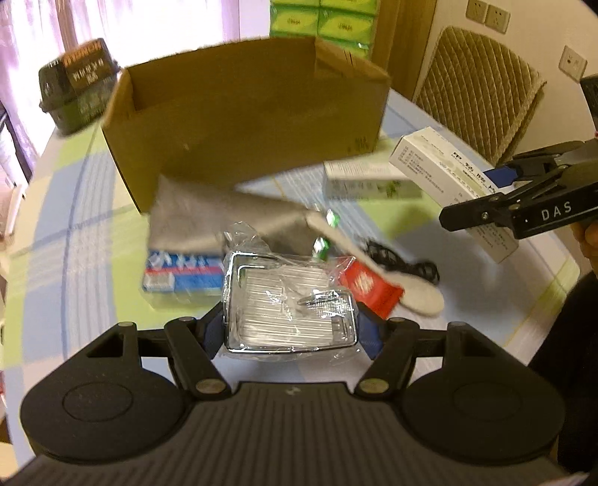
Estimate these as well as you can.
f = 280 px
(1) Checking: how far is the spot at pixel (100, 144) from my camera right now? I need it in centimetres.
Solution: 39.7 cm.
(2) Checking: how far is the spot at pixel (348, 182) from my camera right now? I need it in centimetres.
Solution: 30.5 cm.
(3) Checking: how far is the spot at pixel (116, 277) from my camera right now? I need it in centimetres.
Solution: 25.0 cm.
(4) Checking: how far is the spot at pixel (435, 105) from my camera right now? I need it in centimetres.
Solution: 84.5 cm.
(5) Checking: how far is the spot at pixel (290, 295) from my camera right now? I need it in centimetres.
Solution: 15.0 cm.
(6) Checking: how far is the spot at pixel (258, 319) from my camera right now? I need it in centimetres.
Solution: 13.9 cm.
